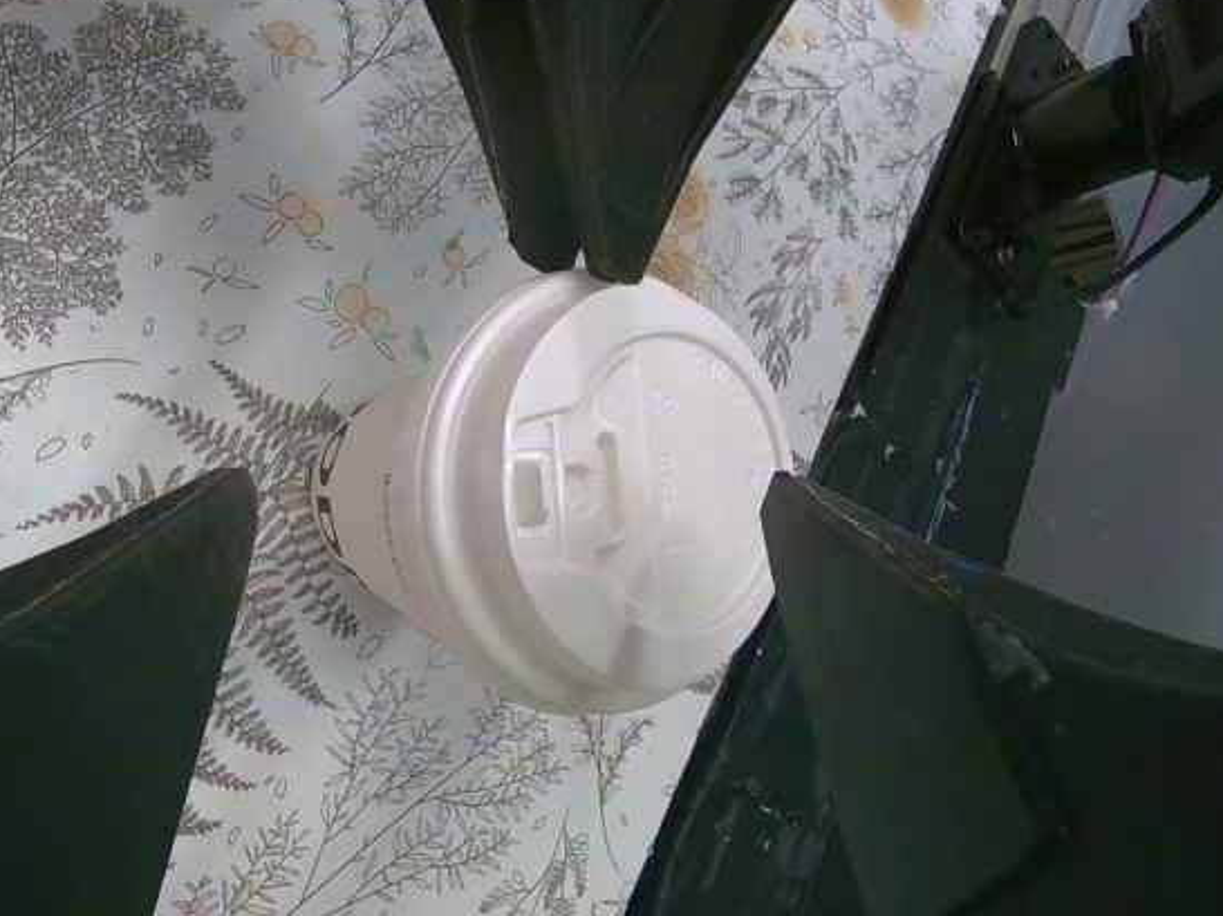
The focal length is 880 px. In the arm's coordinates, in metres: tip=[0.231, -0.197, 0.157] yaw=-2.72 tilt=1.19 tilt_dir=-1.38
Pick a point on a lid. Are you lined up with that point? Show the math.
Lid: pixel (648, 444)
Spot straight below the gripper: (509, 492)
Gap right in the picture ≈ 0.029 m
Gap up in the picture ≈ 0.011 m
Picture right, in the arm's axes = (cos(yaw), sin(yaw)) = (cos(-2.72), sin(-2.72)) = (-0.912, -0.409)
Picture up, in the arm's axes = (-sin(yaw), cos(yaw)) = (0.409, -0.912)
Move = gap right × picture right + gap up × picture up = 0.029 × (-0.912, -0.409) + 0.011 × (0.409, -0.912) = (-0.022, -0.022) m
Goal = tip + move = (0.231, -0.197) + (-0.022, -0.022) = (0.209, -0.219) m
Distance to move = √((-0.022)² + (-0.022)²) = 0.031 m
Lined up (within 0.02 m)? 0.031 ≥ 0.02, so no
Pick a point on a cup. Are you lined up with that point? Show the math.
Cup: pixel (547, 496)
Spot straight below the gripper: (509, 492)
Gap right in the picture ≈ 0.007 m
Gap up in the picture ≈ 0.000 m
Picture right, in the arm's axes = (cos(yaw), sin(yaw)) = (cos(-2.72), sin(-2.72)) = (-0.912, -0.409)
Picture up, in the arm's axes = (-sin(yaw), cos(yaw)) = (0.409, -0.912)
Move = gap right × picture right + gap up × picture up = 0.007 × (-0.912, -0.409) + 0.000 × (0.409, -0.912) = (-0.006, -0.003) m
Goal = tip + move = (0.231, -0.197) + (-0.006, -0.003) = (0.225, -0.200) m
Distance to move = √((-0.006)² + (-0.003)²) = 0.007 m
Lined up (within 0.02 m)? 0.007 < 0.02, so yes
